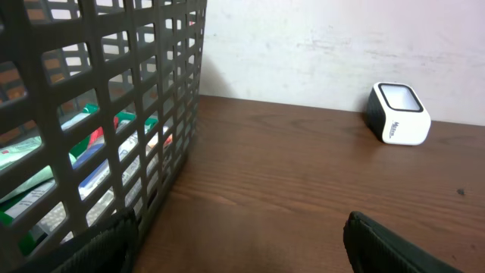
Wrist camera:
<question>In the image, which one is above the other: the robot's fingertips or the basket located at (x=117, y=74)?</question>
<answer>the basket located at (x=117, y=74)</answer>
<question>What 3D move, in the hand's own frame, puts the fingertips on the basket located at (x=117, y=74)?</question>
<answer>left by 0.074 metres, up by 0.042 metres, forward by 0.074 metres</answer>
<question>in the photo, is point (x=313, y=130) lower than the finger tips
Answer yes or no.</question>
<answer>no</answer>
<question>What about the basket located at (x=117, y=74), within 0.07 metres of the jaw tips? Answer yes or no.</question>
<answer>no</answer>
